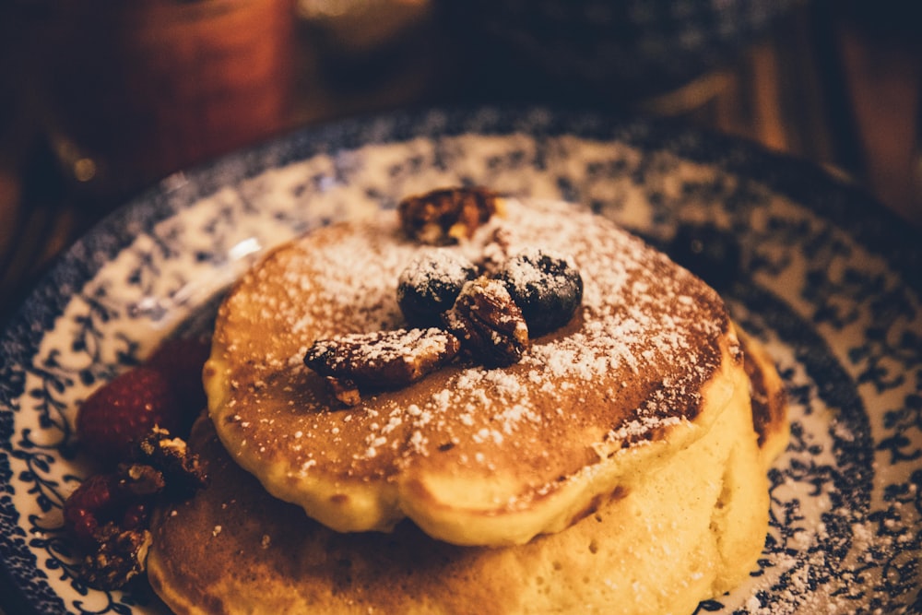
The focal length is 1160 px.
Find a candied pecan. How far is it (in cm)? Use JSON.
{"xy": [380, 359], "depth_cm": 22.4}
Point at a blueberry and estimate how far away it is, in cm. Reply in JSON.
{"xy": [542, 289], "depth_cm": 23.2}
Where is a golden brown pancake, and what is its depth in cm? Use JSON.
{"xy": [471, 410], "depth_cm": 22.3}
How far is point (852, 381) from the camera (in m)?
0.278
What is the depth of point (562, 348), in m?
0.236
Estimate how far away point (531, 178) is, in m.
0.341
